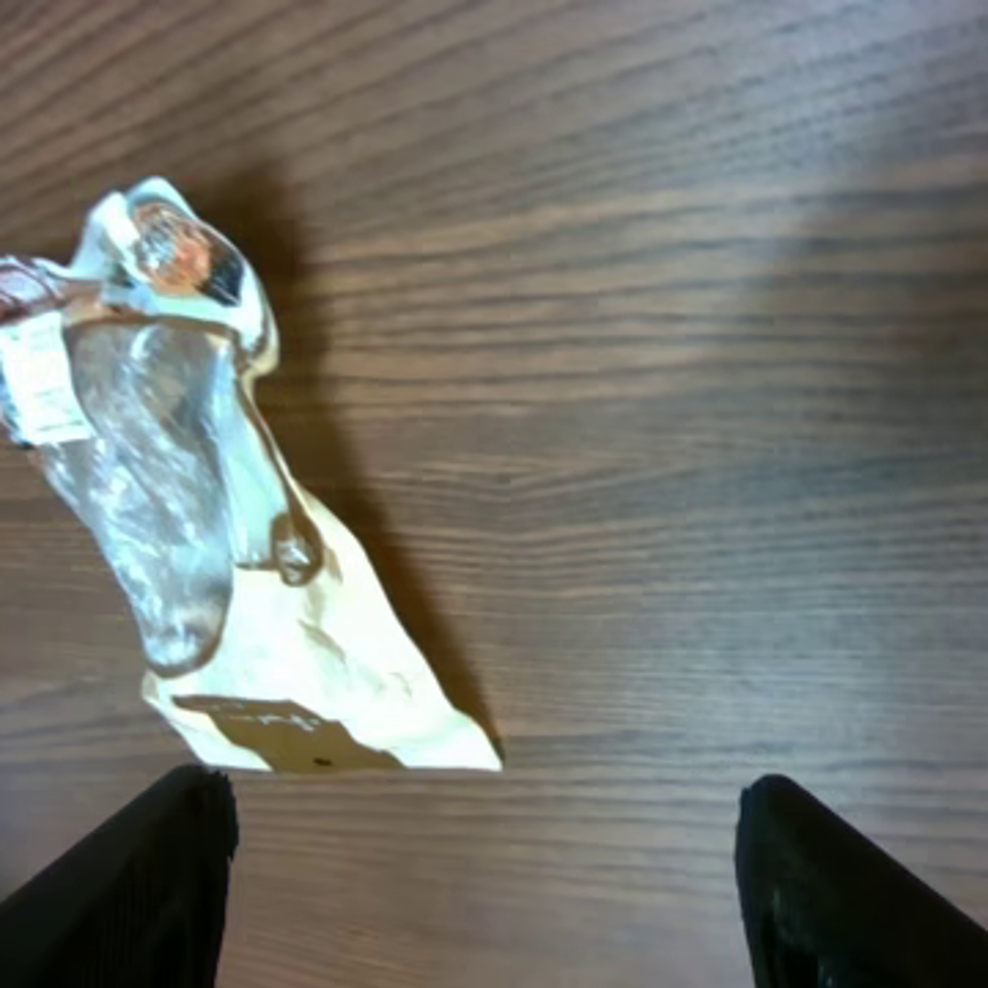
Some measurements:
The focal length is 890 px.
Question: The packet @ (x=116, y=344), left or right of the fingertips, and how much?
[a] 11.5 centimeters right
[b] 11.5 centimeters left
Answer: b

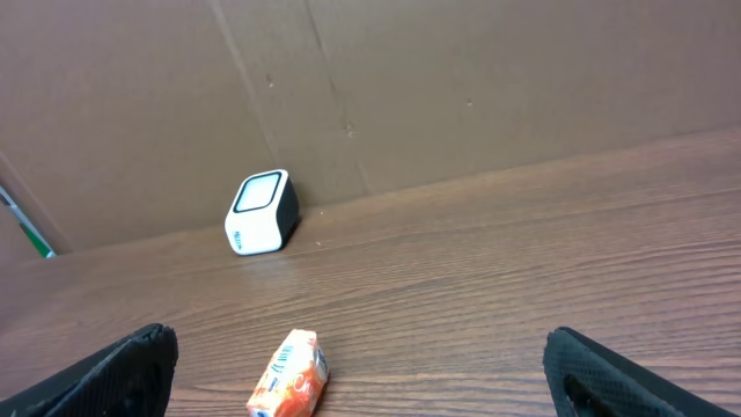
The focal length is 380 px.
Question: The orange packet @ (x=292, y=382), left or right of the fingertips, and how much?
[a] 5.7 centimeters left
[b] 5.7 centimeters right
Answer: a

